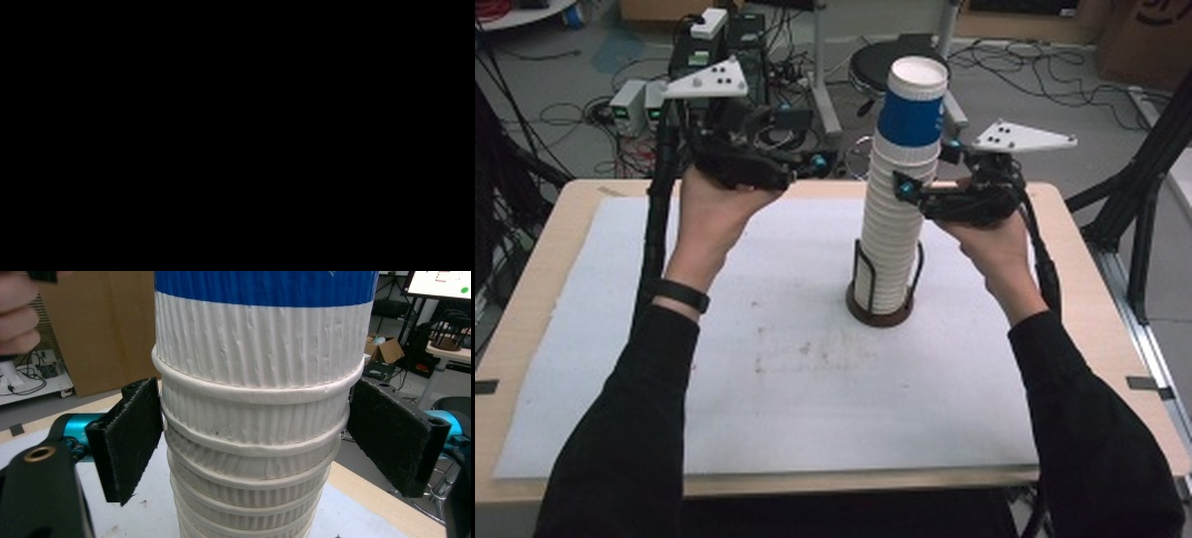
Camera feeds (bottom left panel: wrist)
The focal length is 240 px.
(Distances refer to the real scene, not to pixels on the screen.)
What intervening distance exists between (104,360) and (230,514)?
1.951m

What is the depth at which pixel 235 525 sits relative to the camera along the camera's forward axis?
0.290 ft

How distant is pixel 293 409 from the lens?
2.57 inches

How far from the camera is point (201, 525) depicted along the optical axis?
0.096m

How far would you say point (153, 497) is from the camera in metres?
0.374

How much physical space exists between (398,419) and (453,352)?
127.7 centimetres

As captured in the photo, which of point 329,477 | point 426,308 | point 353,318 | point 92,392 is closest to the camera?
point 353,318

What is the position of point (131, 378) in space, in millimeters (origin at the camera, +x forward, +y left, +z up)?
(1924, 828, 205)

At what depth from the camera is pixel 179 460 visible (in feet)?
0.283

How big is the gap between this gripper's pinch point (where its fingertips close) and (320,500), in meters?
0.326

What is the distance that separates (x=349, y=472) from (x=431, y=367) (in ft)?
8.340

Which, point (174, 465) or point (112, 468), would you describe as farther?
point (174, 465)

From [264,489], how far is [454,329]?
4.870ft

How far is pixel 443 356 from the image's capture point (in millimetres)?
1005

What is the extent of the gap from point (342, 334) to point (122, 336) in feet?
6.366

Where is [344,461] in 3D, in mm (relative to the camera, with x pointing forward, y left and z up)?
(1437, -654, -345)

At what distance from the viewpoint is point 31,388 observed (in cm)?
171.2

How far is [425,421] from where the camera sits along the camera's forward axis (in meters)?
0.068

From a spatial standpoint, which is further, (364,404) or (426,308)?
(426,308)

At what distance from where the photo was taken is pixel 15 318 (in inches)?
6.80

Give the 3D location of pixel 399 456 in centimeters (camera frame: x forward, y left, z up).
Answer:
(7.7, -5.2, -1.7)

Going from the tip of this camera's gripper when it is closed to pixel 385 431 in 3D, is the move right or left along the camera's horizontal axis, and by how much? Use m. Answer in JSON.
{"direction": "right", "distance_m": 0.043}

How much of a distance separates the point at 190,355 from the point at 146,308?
1927 millimetres

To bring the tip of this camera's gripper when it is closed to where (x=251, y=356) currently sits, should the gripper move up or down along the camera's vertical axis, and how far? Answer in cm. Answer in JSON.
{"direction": "up", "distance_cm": 1.8}

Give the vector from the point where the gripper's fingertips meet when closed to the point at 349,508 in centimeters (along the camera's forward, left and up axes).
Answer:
(25.3, -16.5, -15.2)

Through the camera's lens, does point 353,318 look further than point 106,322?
No

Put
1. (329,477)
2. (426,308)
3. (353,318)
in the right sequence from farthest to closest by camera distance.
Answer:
(426,308) → (329,477) → (353,318)
